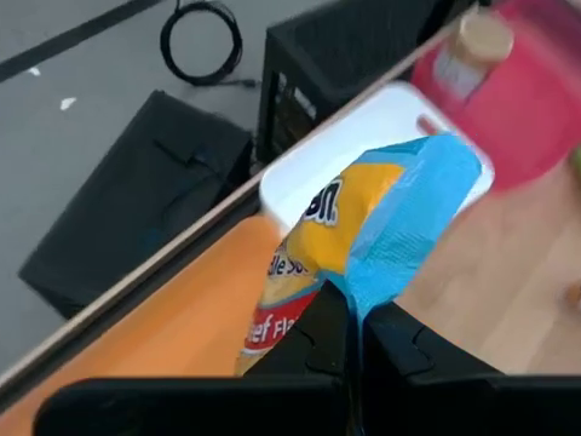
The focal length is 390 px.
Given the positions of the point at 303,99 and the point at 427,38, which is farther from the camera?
the point at 303,99

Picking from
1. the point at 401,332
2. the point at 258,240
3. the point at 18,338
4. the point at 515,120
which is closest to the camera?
the point at 401,332

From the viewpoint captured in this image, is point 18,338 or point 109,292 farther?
point 18,338

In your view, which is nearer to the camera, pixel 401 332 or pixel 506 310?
pixel 401 332

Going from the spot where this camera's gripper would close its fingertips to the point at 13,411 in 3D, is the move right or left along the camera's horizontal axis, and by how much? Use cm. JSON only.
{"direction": "left", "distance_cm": 19.8}

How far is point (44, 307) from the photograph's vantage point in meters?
1.129

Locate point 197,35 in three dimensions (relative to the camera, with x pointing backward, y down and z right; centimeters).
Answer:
(-152.8, -70.3, -35.6)

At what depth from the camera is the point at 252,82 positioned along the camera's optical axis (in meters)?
1.511

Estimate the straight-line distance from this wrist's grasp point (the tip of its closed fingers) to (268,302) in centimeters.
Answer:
2.3

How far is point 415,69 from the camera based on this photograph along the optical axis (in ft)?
1.418

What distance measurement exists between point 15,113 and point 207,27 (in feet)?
2.452

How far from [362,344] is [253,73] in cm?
156.9

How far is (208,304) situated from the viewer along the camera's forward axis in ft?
1.179

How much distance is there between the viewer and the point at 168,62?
1344mm

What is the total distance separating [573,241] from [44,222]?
1.332 meters

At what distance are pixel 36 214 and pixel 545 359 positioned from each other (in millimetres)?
1342

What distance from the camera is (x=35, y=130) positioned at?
1328 millimetres

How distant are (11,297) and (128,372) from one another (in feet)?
3.406

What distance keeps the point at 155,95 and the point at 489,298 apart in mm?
755

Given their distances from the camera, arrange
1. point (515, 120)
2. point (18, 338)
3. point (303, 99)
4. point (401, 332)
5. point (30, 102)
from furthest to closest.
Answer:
point (30, 102)
point (18, 338)
point (303, 99)
point (515, 120)
point (401, 332)

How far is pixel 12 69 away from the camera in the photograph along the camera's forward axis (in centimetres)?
140.0

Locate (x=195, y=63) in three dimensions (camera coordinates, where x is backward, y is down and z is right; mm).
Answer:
(-1481, -577, -354)

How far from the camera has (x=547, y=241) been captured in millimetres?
438

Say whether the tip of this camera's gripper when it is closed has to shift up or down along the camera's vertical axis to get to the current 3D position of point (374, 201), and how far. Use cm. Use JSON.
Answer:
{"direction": "up", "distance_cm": 2.4}

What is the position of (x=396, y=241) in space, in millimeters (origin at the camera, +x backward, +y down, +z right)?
(-88, 5, 24)

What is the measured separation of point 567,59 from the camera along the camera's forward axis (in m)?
0.533

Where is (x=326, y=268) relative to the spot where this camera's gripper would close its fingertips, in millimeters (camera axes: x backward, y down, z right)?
(12, -8, -5)
